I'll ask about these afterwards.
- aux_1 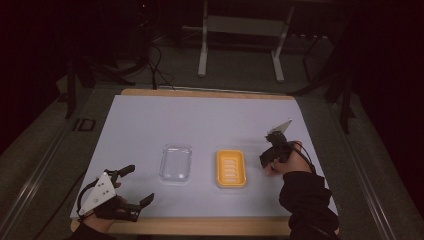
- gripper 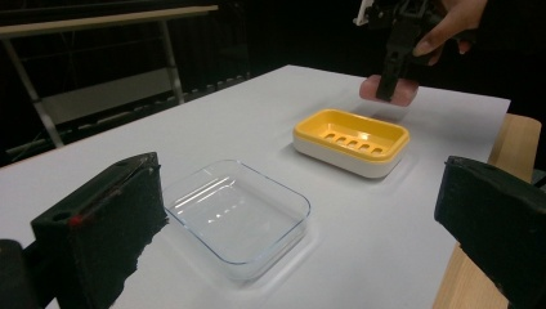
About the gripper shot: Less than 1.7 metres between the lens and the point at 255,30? yes
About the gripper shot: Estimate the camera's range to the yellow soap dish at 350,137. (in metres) The camera is 0.392 metres from the yellow soap dish at 350,137.
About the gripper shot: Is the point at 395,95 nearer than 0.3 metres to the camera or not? no
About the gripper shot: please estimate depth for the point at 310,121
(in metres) 0.388 metres or so.
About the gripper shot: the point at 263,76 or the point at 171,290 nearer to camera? the point at 171,290
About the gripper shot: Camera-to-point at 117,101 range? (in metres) About 1.738 metres from the camera.
